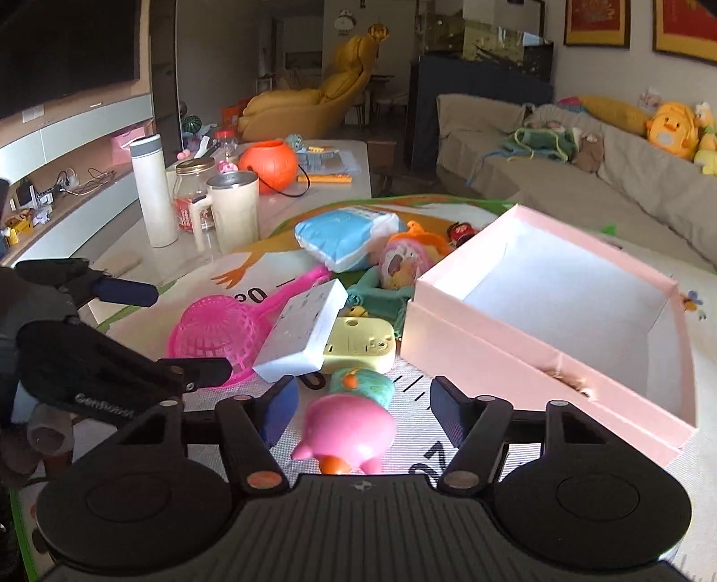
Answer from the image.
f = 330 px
Where in the image can you see the empty pink box?
Answer: (x=537, y=354)
Point to a pink toy.
Answer: (x=347, y=425)
Determine whether the spot at pixel (x=620, y=280) is positioned at a distance of less than 600 millimetres from the camera.
Answer: yes
